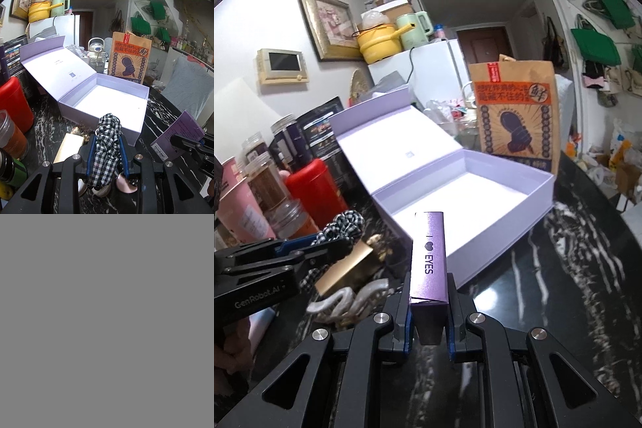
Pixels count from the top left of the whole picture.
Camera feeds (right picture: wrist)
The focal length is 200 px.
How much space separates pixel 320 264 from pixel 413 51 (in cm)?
113.1

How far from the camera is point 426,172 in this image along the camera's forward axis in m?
0.40

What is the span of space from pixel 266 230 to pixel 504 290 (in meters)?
0.37

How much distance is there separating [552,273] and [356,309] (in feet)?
0.78

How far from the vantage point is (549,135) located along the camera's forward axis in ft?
0.95

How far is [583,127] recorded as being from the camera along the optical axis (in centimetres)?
139.3

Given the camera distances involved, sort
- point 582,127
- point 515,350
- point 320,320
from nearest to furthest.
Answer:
1. point 515,350
2. point 320,320
3. point 582,127

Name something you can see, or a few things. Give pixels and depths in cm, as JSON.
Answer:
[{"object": "box wall", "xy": [498, 239], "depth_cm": 23.3}]

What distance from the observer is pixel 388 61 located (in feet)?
2.85

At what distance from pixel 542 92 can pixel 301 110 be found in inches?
28.98

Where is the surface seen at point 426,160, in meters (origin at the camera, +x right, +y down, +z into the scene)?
(-0.003, -0.109, 0.405)

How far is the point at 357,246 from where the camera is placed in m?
0.29

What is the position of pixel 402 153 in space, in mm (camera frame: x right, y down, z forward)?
(-52, -127, 412)

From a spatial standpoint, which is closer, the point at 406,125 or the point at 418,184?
the point at 418,184

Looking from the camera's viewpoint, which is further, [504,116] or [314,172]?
[314,172]

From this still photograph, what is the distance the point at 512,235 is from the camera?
247mm

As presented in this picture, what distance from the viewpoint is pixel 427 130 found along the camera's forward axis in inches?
17.78

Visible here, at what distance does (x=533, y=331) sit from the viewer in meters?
0.06
